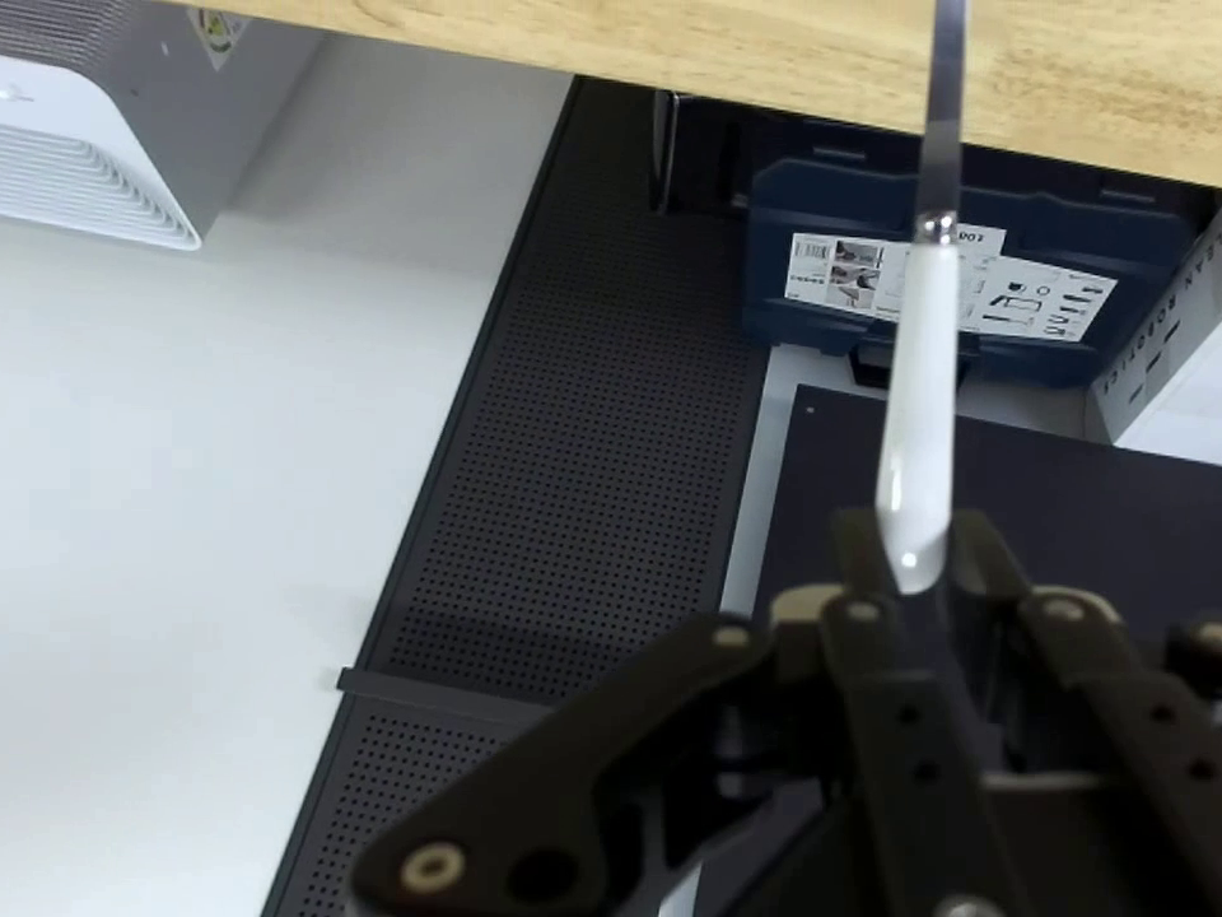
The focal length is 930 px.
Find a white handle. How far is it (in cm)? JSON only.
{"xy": [914, 460], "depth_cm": 15.7}
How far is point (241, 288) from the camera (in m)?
1.01
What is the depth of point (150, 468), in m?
0.92
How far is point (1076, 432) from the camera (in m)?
1.00
